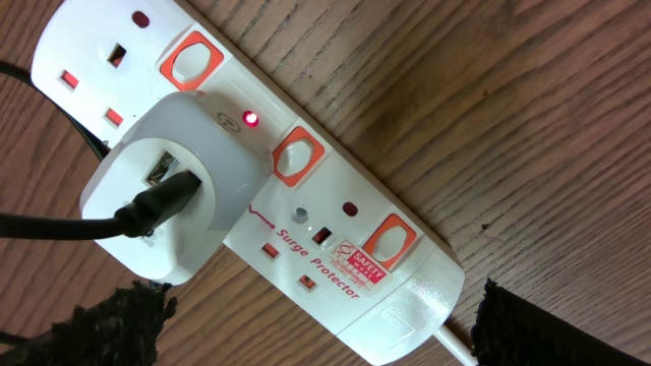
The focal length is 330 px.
- Check the distance from my fingertips to the strip seen at <336, 253>. I need it in inches. Round it.
- 2 inches
